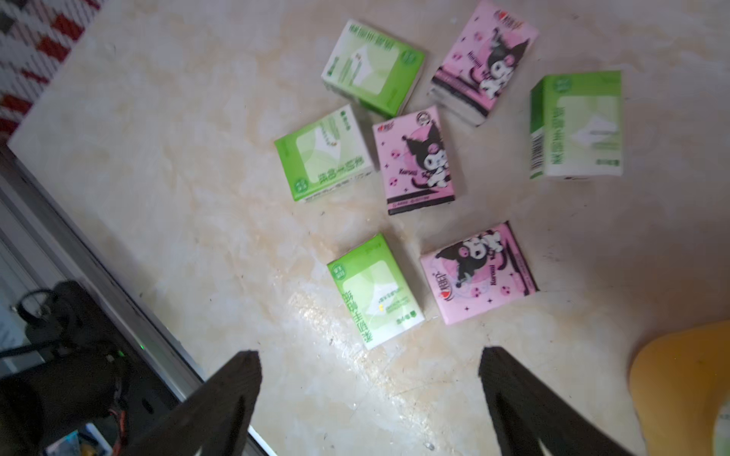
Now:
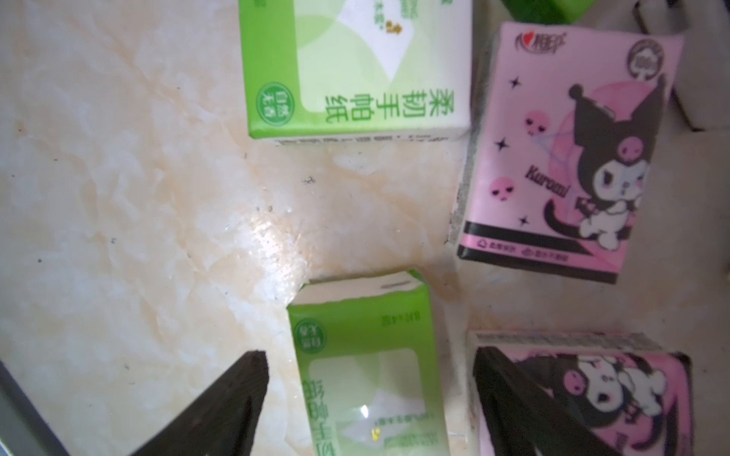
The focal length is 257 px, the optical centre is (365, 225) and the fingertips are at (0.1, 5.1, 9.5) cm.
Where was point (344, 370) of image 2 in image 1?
[357, 281]
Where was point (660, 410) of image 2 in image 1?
[502, 247]
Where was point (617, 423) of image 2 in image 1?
[487, 261]
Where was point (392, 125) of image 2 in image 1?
[344, 175]
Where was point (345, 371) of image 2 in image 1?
[357, 281]
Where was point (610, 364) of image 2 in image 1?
[476, 237]
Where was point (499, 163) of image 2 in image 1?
[388, 172]
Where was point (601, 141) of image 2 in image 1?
[421, 150]
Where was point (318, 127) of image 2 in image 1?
[318, 187]
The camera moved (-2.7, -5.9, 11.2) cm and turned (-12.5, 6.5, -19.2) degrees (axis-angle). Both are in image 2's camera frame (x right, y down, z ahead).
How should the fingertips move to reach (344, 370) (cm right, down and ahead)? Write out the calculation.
In image 1: (357, 281)
Lens distortion: small
With the camera's turn undone = (357, 281) rotated by (12.5, -6.5, 19.2) degrees = (320, 215)
Disparity in y = 215 − 370 = -155 px
Pixels from centre = 215 − 225 = -10 px
Depth = (focal length × move down − pixels from centre × move ahead) ÷ disparity = (257 × (-5.9) − (-10) × 11.2) ÷ (-155) = (-1516.3 − (-112)) ÷ (-155) = -1404.3 ÷ (-155) = 9.1 cm
Right of the camera ≈ -0.7 cm
Down from the camera ≈ 4.8 cm
Offset = (right, down, depth) − fingertips = (-0.7, 4.8, 9.1) − (0.1, 5.1, 9.5) = (-0.8, -0.3, -0.4) cm
Between the fingers? yes
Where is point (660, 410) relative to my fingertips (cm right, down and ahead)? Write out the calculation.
In image 1: (502, 247)
Lens distortion: small
With the camera's turn undone = (502, 247) rotated by (12.5, -6.5, 19.2) degrees = (461, 229)
Disparity in x = 461 − 660 = -199 px
Pixels from centre = 461 − 365 = 96 px
Depth = (focal length × move right − pixels from centre × move ahead) ÷ disparity = (257 × (-2.7) − 96 × 11.2) ÷ (-199) = (-693.9 − 1075.2) ÷ (-199) = -1769.1 ÷ (-199) = 8.9 cm
Right of the camera ≈ 10.3 cm
Down from the camera ≈ 6.0 cm
Offset = (right, down, depth) − fingertips = (10.3, 6.0, 8.9) − (0.1, 5.1, 9.5) = (10.2, 0.9, -0.6) cm
Between the fingers? no
